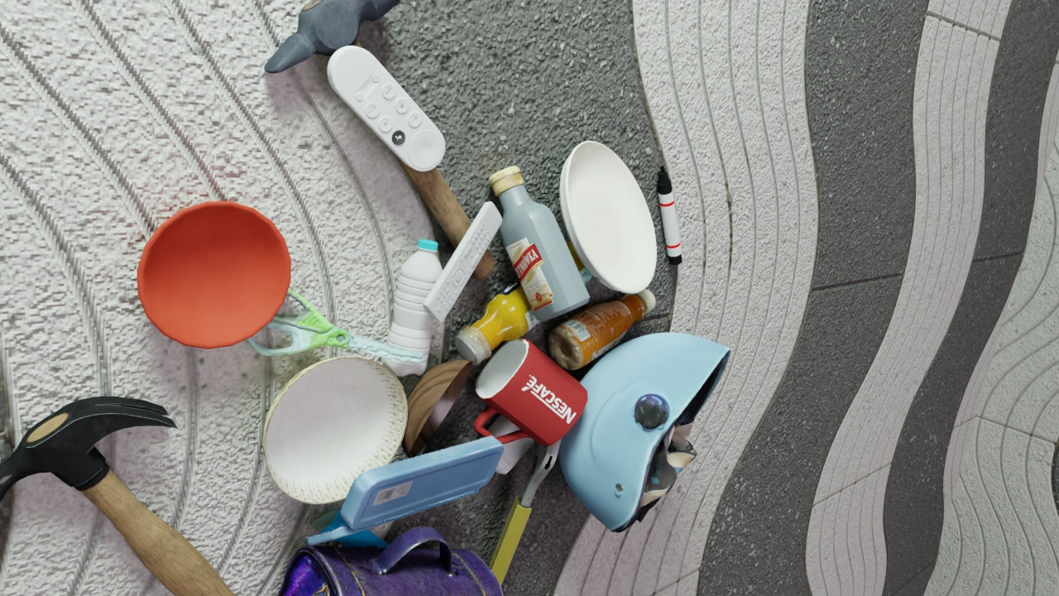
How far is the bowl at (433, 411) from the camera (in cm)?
79.1
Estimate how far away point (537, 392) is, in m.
0.819
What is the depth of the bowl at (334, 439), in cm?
71.4
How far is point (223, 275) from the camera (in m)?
0.603
